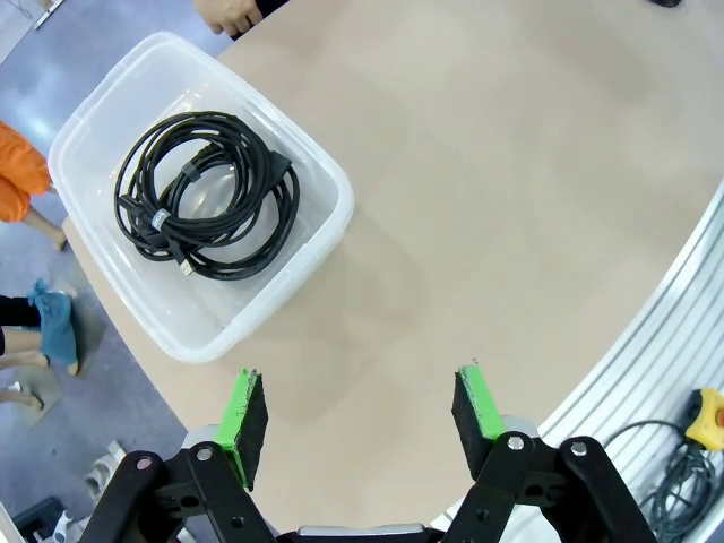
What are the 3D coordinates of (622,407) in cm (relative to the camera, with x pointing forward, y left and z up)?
(50.2, -38.8, -19.0)

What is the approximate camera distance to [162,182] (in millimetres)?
450

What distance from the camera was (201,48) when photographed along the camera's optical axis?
156.4cm

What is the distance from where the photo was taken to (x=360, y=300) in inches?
16.37

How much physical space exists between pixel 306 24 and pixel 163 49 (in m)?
0.197

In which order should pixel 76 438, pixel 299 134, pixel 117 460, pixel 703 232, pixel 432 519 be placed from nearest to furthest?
pixel 299 134 < pixel 432 519 < pixel 703 232 < pixel 117 460 < pixel 76 438

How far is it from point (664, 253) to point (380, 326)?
1.120 feet

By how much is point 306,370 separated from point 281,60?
37.9cm

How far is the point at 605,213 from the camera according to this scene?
398 mm

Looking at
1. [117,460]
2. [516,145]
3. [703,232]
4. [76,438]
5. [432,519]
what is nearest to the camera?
[432,519]

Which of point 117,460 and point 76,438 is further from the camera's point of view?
point 76,438

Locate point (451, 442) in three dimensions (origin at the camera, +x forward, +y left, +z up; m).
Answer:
(0.387, -0.092, -0.165)

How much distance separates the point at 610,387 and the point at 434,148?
1.379 feet

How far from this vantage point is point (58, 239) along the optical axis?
4.699 feet

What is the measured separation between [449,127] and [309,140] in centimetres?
18.5

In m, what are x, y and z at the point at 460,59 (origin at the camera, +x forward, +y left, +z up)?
(0.440, -0.121, 0.268)

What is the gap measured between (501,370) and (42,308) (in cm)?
166.9

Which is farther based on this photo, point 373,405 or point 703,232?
point 703,232

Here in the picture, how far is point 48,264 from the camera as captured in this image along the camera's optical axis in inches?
59.39

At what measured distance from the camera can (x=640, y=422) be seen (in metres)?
0.494

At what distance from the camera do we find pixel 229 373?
42.0 centimetres

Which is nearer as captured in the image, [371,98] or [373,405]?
[373,405]

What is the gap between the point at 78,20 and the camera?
5.796 feet
